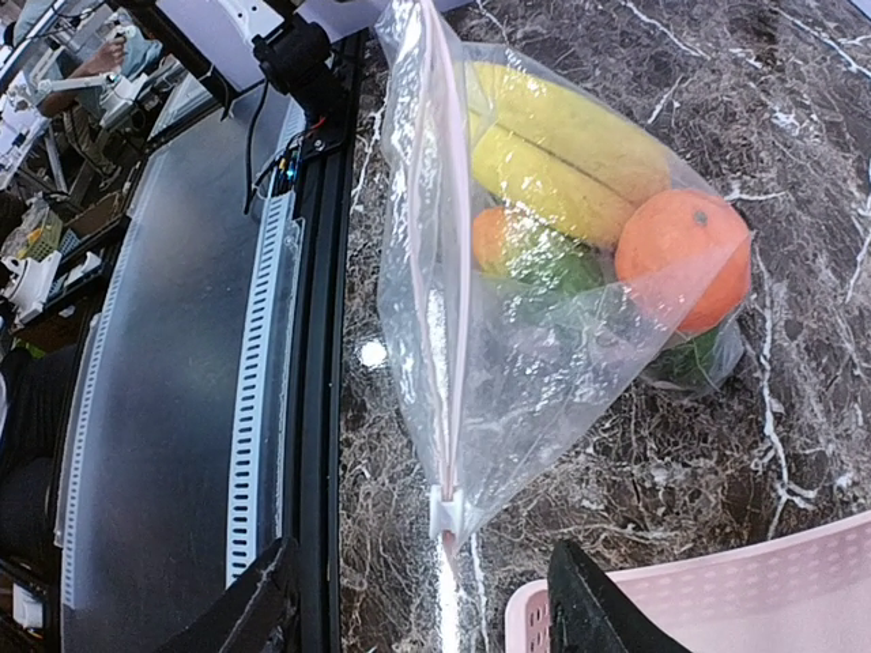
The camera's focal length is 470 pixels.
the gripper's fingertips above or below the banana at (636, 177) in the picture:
Below
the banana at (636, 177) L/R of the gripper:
Right
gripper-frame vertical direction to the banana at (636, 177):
Up
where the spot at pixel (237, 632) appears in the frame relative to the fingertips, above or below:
Below
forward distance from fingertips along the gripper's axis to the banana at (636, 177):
15.7 centimeters
